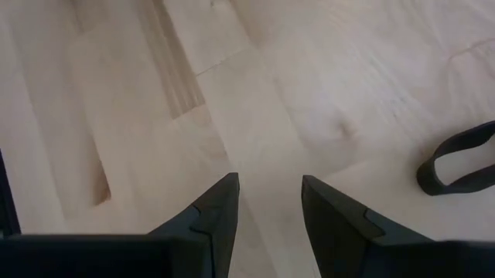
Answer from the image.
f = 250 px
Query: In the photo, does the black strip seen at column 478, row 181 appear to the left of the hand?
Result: No
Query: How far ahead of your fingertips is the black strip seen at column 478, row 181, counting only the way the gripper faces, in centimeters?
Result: 1.4 centimeters
